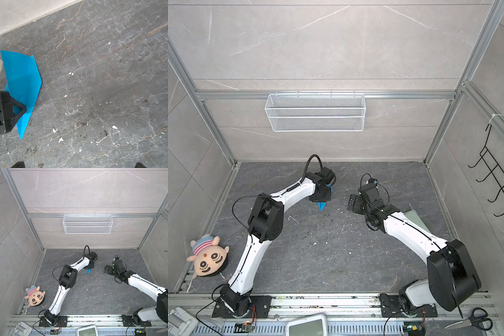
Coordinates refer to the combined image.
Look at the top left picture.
* **gripper lateral delta to the plane located at <24, 78>:** 138 millimetres left
